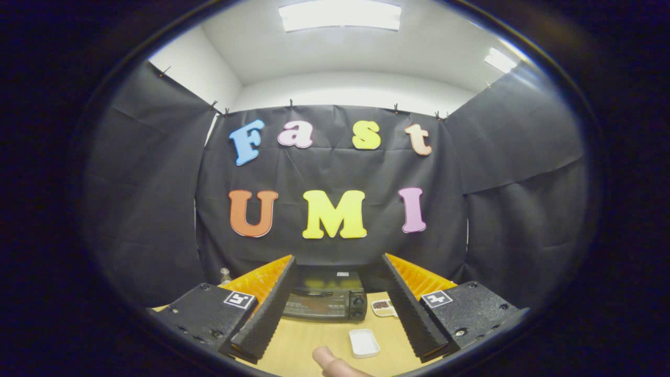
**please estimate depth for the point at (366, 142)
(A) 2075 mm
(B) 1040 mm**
B

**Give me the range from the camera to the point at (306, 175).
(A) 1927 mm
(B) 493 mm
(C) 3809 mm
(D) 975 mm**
D

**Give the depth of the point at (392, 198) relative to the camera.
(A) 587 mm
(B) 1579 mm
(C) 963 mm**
C

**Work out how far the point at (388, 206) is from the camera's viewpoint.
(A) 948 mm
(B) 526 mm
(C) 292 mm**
A

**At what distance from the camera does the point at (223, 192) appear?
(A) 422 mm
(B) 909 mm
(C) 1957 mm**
B

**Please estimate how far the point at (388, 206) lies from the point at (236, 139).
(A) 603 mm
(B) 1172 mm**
B

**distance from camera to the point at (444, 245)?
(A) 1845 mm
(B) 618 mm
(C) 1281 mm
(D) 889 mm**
D

